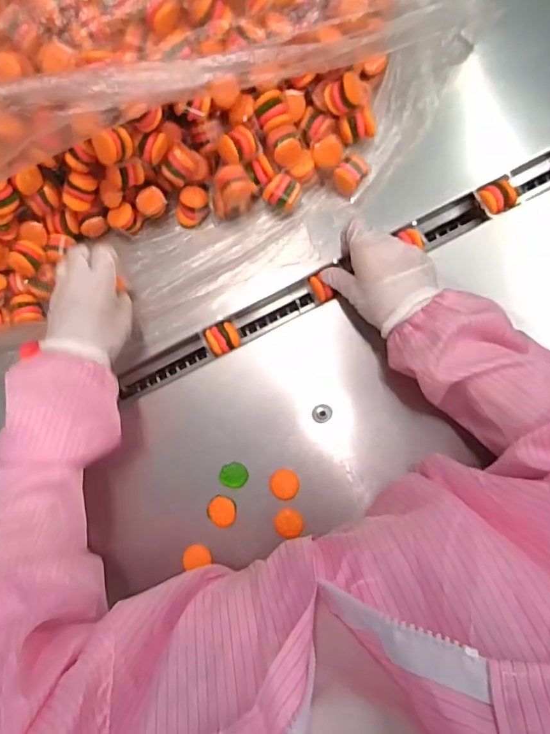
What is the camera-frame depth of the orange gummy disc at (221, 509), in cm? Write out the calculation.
Edge pixels: (222, 495), (222, 528)
True size parallel to the image plane ≈ 3.2 cm
Size in the image = 528 − 495 = 33 px
Focal length ≈ 490 px
Distance = focal length × true size ÷ size in the image = 490 × 3.2 ÷ 33 = 47.5 cm
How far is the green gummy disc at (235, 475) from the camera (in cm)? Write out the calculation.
Edge pixels: (218, 475), (249, 475)
True size parallel to the image plane ≈ 3.0 cm
Size in the image = 249 − 218 = 31 px
Distance = focal length × true size ÷ size in the image = 490 × 3.0 ÷ 31 = 47.4 cm
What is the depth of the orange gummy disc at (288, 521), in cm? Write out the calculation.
Edge pixels: (288, 507), (288, 539)
True size parallel to the image plane ≈ 3.1 cm
Size in the image = 539 − 507 = 32 px
Distance = focal length × true size ÷ size in the image = 490 × 3.1 ÷ 32 = 47.5 cm
